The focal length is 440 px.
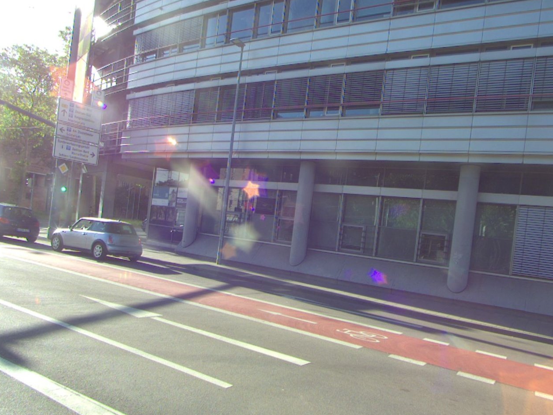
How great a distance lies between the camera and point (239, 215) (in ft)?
64.2

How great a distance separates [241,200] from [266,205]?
4.81 m

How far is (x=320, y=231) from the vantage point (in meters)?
17.3

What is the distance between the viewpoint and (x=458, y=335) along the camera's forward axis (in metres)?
9.21

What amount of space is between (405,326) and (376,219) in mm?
7090

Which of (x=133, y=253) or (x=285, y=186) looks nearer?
(x=133, y=253)

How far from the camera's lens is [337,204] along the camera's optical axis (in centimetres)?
1715

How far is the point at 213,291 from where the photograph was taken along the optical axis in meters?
11.0

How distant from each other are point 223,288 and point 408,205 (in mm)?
7511

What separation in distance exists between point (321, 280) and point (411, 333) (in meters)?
7.26

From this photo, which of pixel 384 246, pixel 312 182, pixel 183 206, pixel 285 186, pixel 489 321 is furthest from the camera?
pixel 183 206

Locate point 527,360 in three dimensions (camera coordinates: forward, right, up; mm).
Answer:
(7455, 4503, -2640)

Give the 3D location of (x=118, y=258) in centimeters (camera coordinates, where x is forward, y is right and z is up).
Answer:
(1711, -612, -192)

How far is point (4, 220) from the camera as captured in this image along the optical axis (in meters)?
18.2

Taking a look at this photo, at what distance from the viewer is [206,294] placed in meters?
10.5

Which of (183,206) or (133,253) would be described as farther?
(183,206)

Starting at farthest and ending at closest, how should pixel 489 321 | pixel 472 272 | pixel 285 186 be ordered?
pixel 285 186
pixel 472 272
pixel 489 321

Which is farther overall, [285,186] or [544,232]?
[285,186]

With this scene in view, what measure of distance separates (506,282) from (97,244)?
1362 centimetres

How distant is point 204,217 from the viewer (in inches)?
821

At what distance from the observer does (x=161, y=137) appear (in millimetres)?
21163

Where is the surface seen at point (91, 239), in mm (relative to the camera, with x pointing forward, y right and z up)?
(15471, -6458, -1114)

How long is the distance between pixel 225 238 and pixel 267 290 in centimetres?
703
